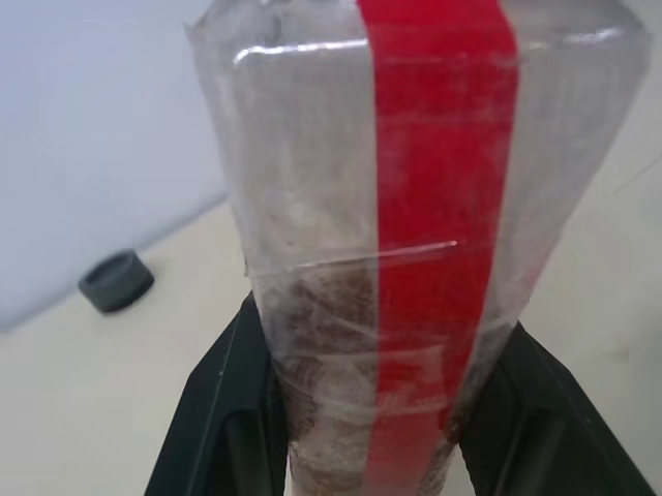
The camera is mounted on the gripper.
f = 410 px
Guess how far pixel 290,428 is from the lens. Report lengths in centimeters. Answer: 7 cm
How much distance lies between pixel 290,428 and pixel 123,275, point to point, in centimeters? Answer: 41 cm
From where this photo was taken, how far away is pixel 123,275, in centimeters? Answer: 42 cm
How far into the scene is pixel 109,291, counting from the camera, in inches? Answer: 16 in
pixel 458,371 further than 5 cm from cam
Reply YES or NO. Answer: YES
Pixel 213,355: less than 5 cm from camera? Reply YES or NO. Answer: NO
